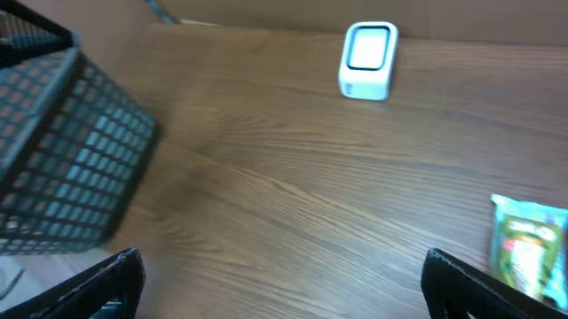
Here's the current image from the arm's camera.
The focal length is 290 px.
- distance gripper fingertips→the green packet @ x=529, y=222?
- approx 0.402m
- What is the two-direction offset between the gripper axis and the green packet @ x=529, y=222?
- right by 0.304m, then down by 0.147m
